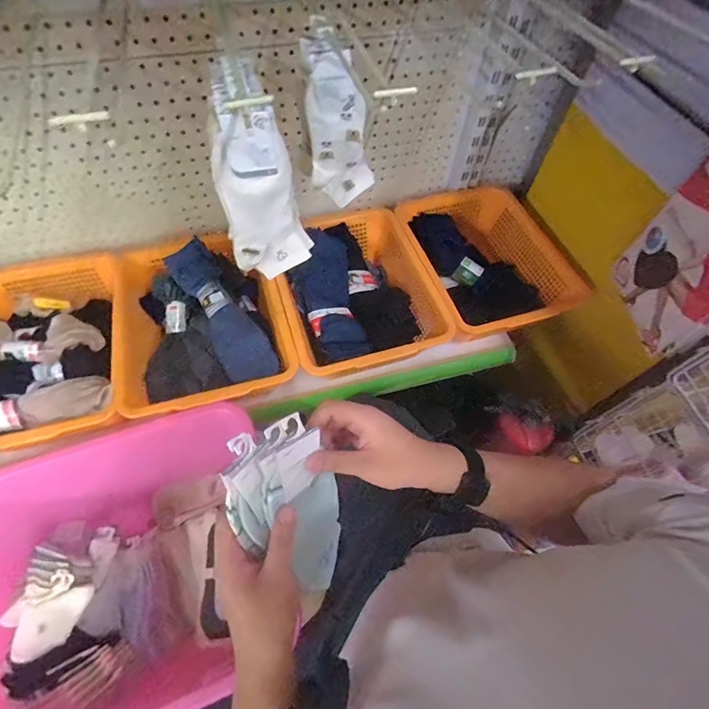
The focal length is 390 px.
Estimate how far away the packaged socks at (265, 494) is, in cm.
40.8
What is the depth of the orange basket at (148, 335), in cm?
73.7
